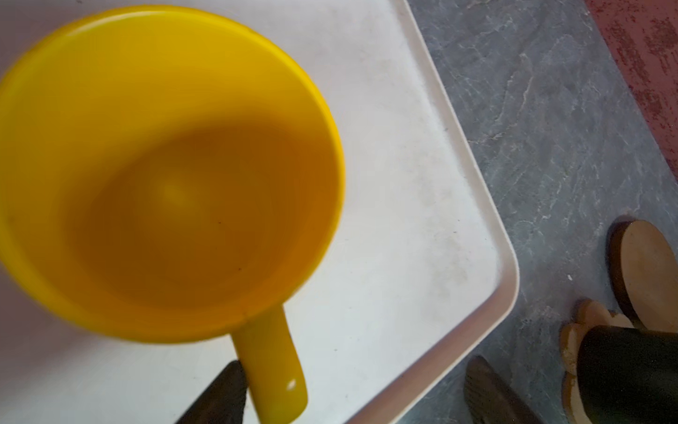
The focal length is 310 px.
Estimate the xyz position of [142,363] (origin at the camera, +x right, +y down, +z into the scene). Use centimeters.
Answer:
(-8.9, 6.4, 15.3)

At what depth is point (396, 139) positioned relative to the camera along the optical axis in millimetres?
226

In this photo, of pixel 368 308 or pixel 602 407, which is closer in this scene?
pixel 368 308

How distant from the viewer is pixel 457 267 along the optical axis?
8.99 inches

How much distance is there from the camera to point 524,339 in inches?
9.61

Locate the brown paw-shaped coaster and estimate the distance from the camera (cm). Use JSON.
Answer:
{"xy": [592, 320], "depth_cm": 26.8}

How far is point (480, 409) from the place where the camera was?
0.276ft

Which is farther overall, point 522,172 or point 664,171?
point 664,171

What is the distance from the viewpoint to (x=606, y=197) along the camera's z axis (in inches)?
12.59

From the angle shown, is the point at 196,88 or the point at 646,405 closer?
the point at 196,88

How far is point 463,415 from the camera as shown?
8.39 inches

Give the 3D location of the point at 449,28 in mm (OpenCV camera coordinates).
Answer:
(101, -156, 273)

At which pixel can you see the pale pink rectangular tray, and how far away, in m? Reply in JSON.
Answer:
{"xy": [445, 208], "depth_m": 0.233}

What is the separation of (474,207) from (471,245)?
0.029m

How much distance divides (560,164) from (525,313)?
0.485 ft

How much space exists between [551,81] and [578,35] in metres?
0.103

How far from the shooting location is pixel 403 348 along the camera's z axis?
0.663 feet

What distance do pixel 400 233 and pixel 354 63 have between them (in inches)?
4.64

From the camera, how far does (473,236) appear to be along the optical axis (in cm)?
23.8

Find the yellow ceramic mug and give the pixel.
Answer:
(159,174)
